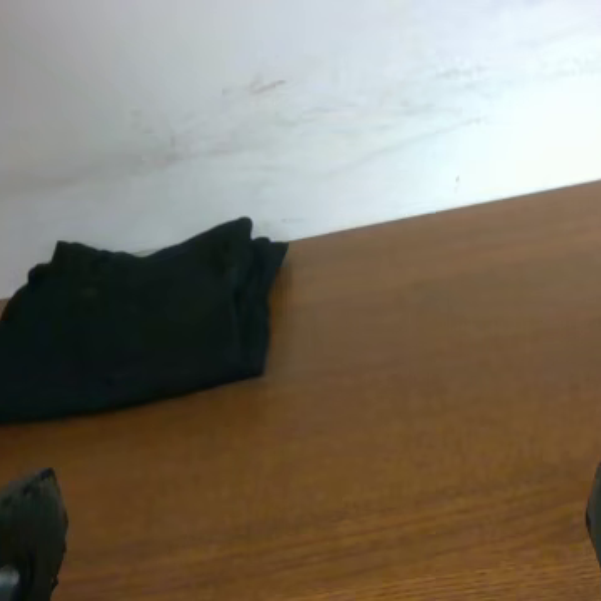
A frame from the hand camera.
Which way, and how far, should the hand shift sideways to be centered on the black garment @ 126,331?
Roughly 183 mm to the left.
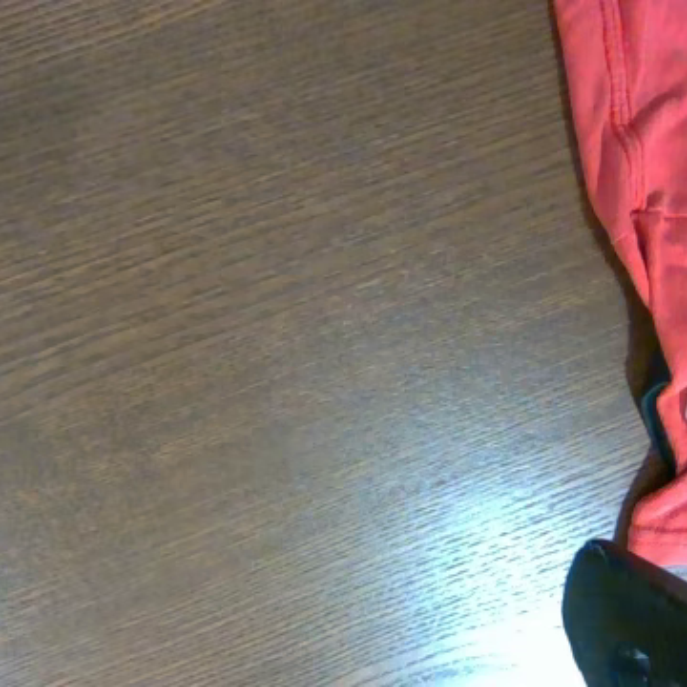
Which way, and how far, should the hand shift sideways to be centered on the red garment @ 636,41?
Roughly 130 mm to the right.
